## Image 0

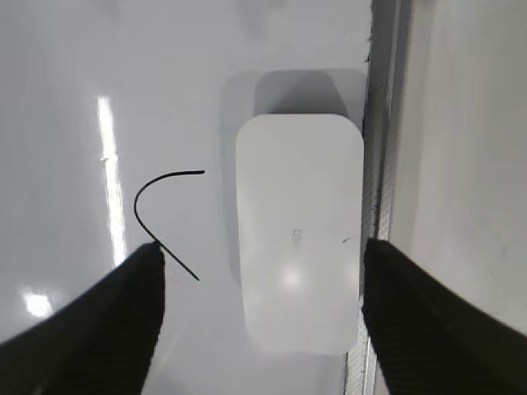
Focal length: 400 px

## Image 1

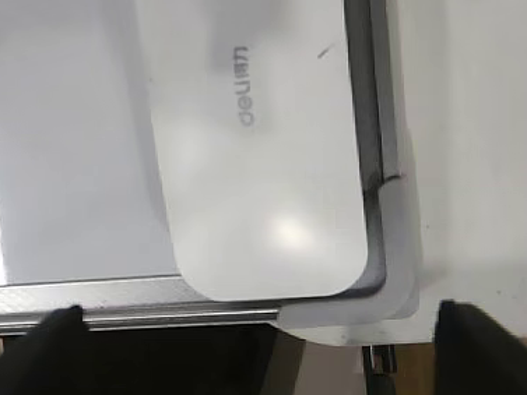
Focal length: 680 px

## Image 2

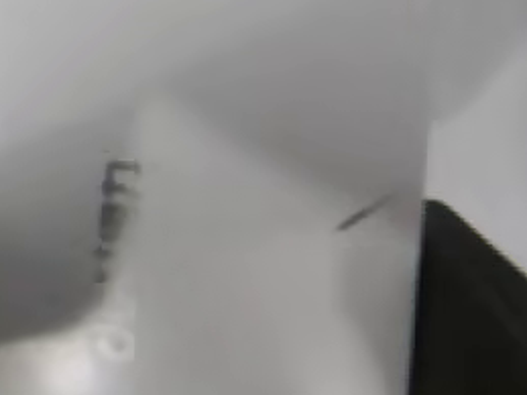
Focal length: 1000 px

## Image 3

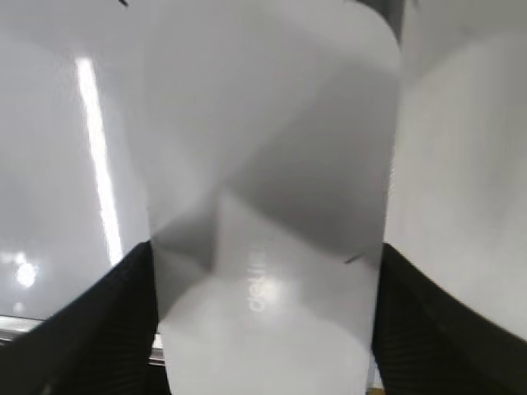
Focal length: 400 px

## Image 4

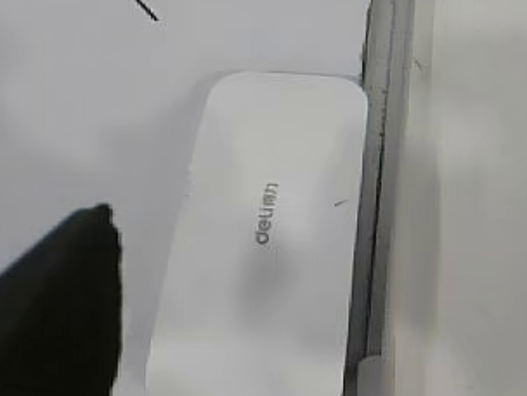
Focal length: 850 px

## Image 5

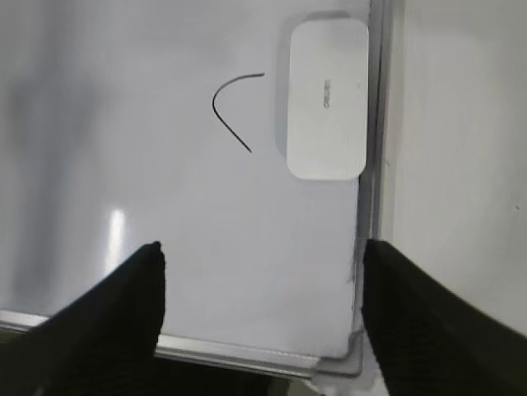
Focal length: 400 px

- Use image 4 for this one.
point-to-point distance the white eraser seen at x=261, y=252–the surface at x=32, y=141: 122 mm.
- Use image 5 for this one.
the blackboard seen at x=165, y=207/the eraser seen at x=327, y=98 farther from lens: The blackboard.
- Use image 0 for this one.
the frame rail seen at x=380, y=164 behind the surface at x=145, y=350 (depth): 111 mm.
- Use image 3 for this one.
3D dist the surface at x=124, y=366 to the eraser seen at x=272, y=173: 54 mm.
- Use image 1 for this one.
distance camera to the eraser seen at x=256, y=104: 197 mm.
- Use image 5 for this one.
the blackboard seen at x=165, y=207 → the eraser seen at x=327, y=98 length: 172 mm.
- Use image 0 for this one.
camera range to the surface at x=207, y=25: 208 mm.
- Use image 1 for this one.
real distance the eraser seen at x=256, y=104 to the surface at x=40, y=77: 91 mm.
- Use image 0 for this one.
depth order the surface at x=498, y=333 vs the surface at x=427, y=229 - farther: The surface at x=427, y=229.
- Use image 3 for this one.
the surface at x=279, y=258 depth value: 101 mm.
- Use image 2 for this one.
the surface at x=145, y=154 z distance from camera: 100 mm.
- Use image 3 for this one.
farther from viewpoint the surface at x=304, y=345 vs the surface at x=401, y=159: The surface at x=401, y=159.
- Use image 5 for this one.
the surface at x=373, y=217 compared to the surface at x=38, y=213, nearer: The surface at x=373, y=217.
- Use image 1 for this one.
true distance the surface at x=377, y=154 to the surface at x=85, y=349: 130 mm.
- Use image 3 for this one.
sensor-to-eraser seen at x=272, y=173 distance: 97 mm.
